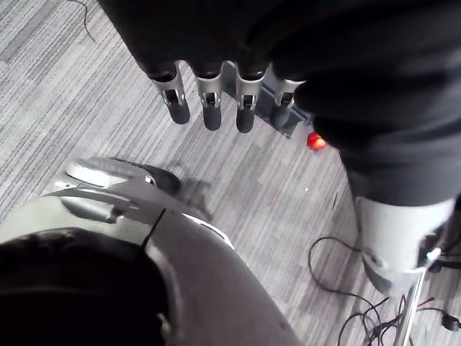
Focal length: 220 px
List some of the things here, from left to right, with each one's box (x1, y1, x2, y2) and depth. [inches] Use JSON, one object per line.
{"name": "red ball", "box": [307, 131, 328, 151], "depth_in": 25.9}
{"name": "black cable", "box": [308, 236, 461, 346], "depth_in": 29.2}
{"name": "silver metal pole", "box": [393, 270, 426, 346], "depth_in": 23.9}

